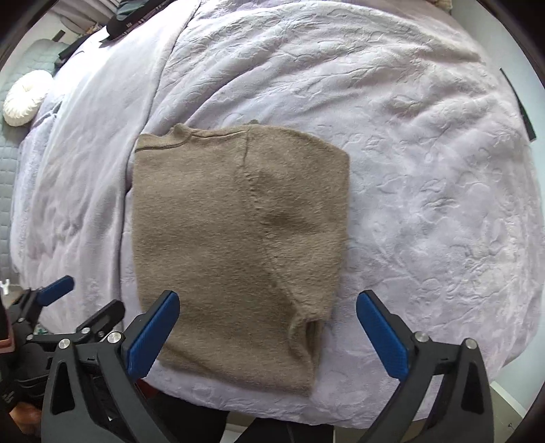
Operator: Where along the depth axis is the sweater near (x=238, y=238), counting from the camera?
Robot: 18.7 cm.
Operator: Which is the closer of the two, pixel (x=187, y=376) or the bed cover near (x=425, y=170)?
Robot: The bed cover near (x=425, y=170).
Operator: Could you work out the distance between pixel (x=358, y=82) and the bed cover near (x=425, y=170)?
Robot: 12.6 cm.
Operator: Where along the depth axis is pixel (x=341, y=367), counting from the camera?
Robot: 17.1 cm.
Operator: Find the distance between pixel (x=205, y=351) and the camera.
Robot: 18.4 cm.
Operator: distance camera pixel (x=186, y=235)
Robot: 19.5 cm.
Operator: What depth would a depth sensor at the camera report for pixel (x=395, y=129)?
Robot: 17.8 cm.
